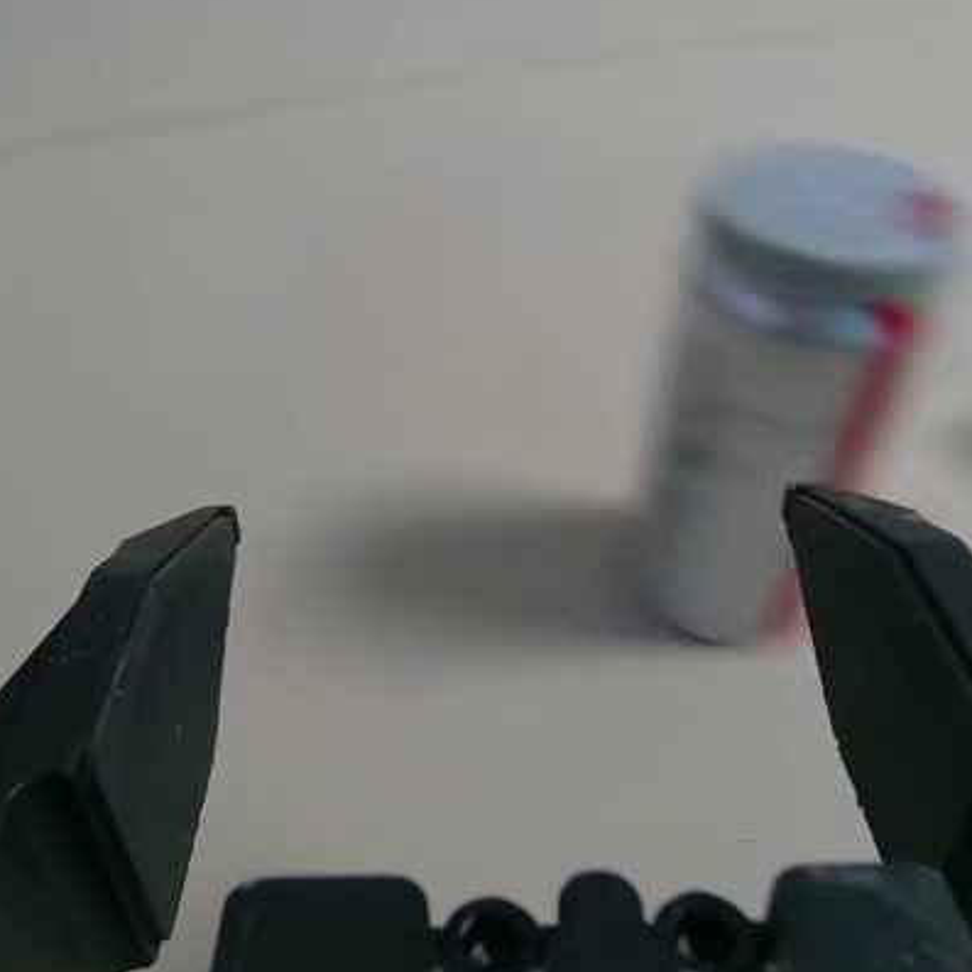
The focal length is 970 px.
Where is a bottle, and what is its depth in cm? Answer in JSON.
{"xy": [799, 395], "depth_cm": 18.6}
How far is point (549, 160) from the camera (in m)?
0.43
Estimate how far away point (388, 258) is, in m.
0.36
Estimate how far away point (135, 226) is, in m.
0.37
